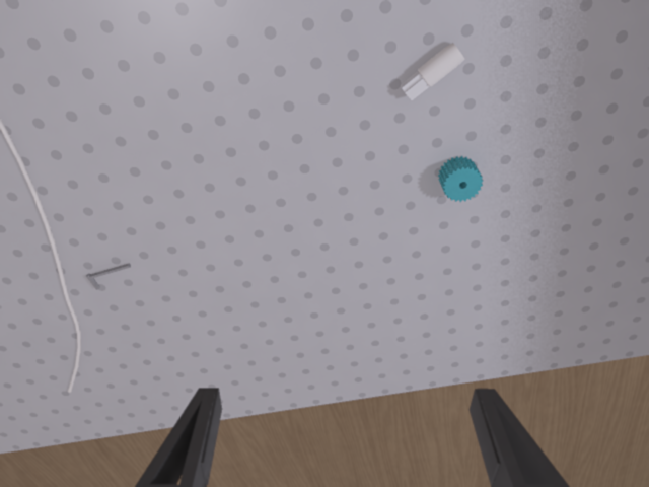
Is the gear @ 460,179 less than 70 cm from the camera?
Yep.
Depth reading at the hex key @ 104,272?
~43.8 cm.
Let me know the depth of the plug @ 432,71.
~33.6 cm.
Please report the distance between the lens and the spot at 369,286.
~46.0 cm.
